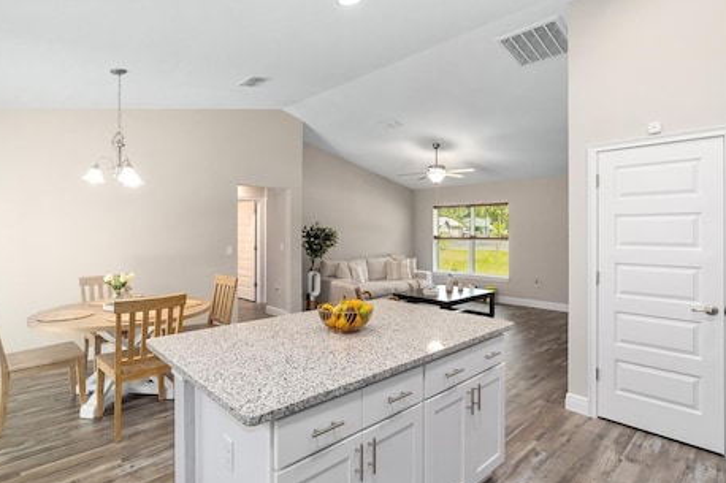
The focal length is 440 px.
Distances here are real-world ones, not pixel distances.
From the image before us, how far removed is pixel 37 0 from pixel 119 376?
235cm

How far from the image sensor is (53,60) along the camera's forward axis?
3118 mm

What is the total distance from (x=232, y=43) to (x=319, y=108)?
115 inches

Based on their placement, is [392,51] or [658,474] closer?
[658,474]

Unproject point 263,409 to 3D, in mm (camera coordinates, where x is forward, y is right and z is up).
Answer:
(1368, -303, -508)

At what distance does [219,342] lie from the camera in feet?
6.97

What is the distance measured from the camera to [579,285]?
3420 mm

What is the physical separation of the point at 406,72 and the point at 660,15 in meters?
2.46

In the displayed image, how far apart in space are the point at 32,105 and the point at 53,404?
9.09 feet

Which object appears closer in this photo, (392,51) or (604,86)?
(604,86)

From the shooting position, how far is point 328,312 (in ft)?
7.65

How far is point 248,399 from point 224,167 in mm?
4742

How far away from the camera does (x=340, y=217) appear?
28.7 feet

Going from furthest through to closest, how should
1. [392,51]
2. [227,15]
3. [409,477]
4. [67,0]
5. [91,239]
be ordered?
1. [91,239]
2. [392,51]
3. [227,15]
4. [67,0]
5. [409,477]

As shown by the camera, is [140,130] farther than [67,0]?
Yes

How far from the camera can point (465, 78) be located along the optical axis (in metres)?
4.80

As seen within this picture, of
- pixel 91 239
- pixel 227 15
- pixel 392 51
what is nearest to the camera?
pixel 227 15

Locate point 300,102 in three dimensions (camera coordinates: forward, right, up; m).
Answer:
(5.84, -0.85, 1.89)

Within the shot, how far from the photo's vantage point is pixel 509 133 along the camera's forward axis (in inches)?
243

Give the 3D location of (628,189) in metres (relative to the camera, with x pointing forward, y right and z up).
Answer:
(3.13, 1.87, 0.38)

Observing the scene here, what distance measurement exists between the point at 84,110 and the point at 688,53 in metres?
5.32

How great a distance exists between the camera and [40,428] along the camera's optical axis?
3159 millimetres

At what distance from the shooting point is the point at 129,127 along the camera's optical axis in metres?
4.83
